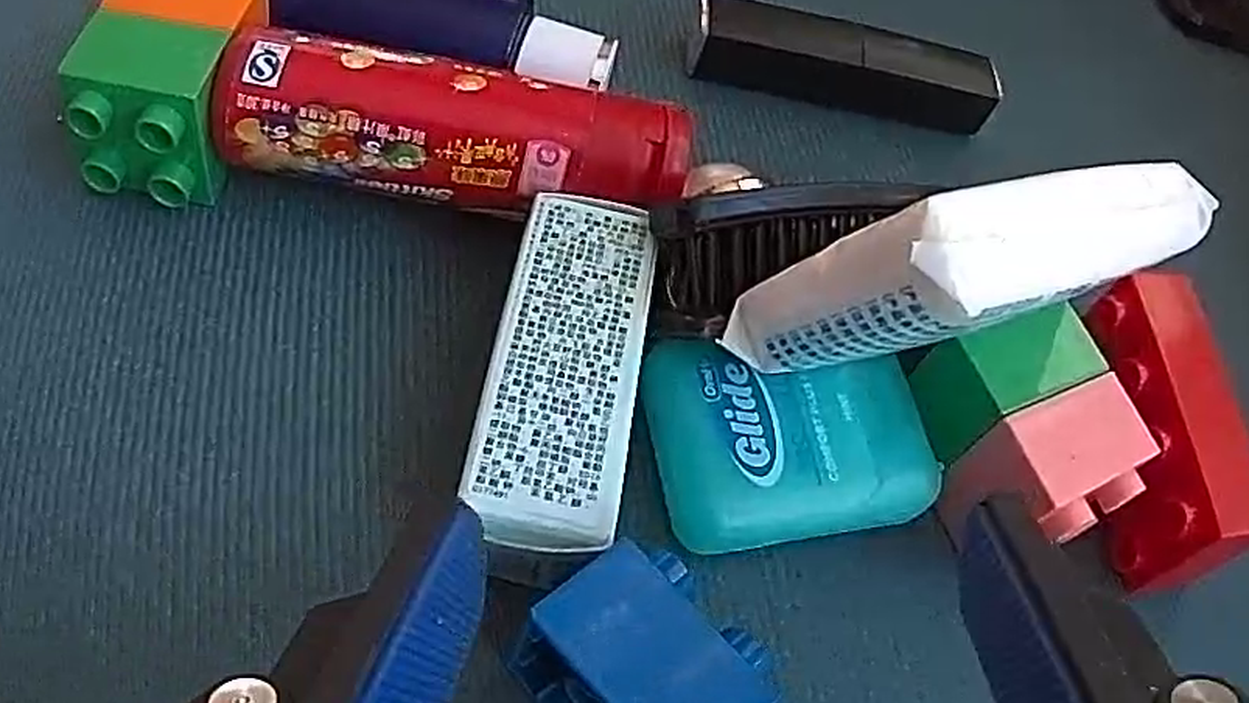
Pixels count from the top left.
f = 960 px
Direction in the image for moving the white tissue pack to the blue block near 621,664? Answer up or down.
Down.
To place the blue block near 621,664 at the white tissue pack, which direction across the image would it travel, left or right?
Right.
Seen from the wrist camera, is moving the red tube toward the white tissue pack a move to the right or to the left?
Right.
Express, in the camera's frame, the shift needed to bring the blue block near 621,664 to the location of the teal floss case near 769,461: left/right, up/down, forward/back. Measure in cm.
2.1 centimetres to the right; 1.9 centimetres up; 4.1 centimetres forward.
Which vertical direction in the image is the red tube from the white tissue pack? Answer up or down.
Up.
